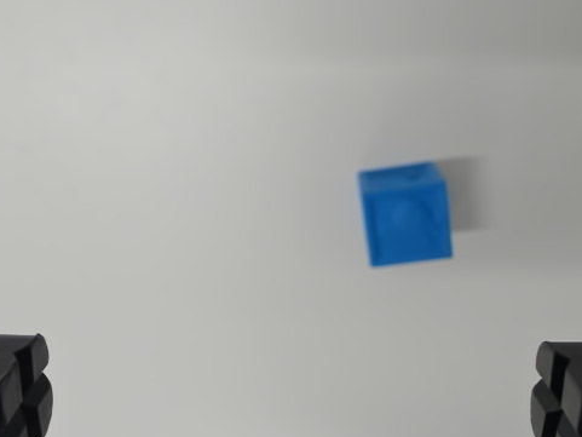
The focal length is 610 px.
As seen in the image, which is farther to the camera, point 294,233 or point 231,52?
point 294,233

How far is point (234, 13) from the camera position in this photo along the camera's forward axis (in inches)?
16.10

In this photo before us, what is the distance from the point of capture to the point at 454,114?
420 mm

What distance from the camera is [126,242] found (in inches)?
18.27

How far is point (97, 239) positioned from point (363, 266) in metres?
0.200

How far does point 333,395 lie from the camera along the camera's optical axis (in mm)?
492

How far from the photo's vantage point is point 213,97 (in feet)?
1.400

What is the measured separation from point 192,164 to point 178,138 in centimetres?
2.1

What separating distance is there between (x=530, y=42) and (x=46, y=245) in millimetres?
375

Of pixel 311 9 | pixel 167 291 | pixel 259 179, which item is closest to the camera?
pixel 311 9

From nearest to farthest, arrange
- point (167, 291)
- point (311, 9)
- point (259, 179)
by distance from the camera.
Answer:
point (311, 9) → point (259, 179) → point (167, 291)

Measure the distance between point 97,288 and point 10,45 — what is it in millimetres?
186

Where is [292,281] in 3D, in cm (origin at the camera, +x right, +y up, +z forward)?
(0.1, -4.7, 46.5)

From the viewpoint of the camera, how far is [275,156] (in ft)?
1.433

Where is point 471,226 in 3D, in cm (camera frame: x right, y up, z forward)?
(13.1, -0.6, 44.3)

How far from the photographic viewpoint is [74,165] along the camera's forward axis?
0.448m

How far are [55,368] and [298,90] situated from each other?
0.964 ft

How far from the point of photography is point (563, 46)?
402 millimetres

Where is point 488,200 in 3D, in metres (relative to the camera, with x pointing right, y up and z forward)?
(0.141, 0.013, 0.436)

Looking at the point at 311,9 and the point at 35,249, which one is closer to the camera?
the point at 311,9

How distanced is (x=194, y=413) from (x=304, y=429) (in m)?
0.090

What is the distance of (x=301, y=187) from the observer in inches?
17.41

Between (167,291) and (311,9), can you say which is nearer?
(311,9)
